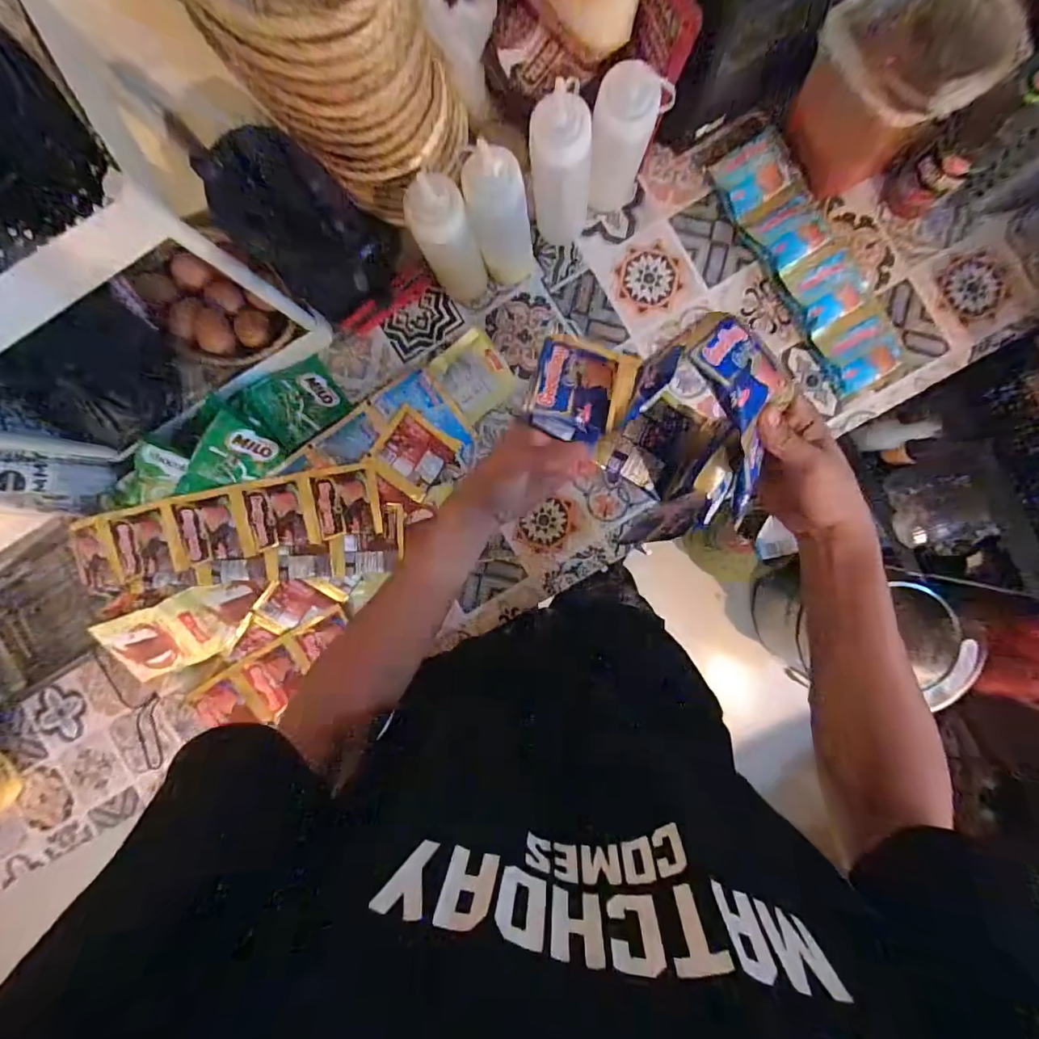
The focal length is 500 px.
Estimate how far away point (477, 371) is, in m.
0.601
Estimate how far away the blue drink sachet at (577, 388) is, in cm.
40.2
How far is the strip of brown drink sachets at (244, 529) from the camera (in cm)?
60.2
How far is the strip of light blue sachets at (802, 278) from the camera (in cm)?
56.4
